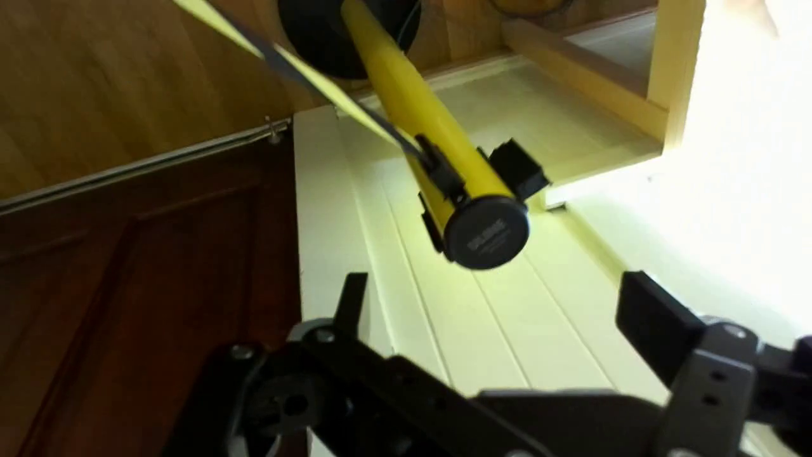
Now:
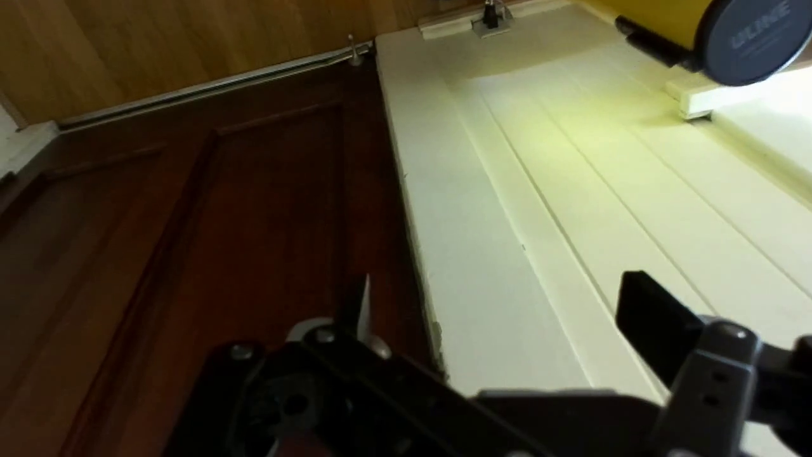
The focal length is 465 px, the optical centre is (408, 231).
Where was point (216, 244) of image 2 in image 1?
[127, 346]
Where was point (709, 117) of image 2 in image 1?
[564, 206]
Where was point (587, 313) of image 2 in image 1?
hidden
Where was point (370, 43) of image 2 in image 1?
[289, 120]
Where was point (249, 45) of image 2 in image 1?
[170, 127]
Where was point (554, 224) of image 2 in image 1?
[424, 322]
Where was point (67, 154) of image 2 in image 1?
out of view
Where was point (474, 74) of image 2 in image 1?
[377, 157]
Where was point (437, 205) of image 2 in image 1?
[325, 307]
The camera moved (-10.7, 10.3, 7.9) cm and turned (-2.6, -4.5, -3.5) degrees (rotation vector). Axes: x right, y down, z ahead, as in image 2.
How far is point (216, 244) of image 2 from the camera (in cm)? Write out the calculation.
Match in image 1: (127, 346)
Lens distortion: small
Corrected for the turn = (127, 346) rotated by (2.6, 4.5, 3.5) degrees = (171, 304)
Parallax in y = 304 - 244 = 60 px
Pixels from centre = 304 - 231 = 73 px
Depth = (focal length * move down - pixels from centre * move ahead) / parallax = (465 * 10.3 - 73 * 7.9) / 60 = (4789.5 - 576.7) / 60 = 4212.8 / 60 = 70.2 cm
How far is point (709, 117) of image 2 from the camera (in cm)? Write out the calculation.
Match in image 1: (564, 206)
Lens distortion: small
Corrected for the turn = (564, 206) rotated by (2.6, 4.5, 3.5) degrees = (608, 195)
Parallax in x = 608 - 709 = -101 px
Pixels from centre = 608 - 408 = 200 px
Depth = (focal length * move right - pixels from centre * move ahead) / parallax = (465 * (-10.7) - 200 * 7.9) / (-101) = (-4975.5 - 1580) / (-101) = -6555.5 / (-101) = 64.9 cm
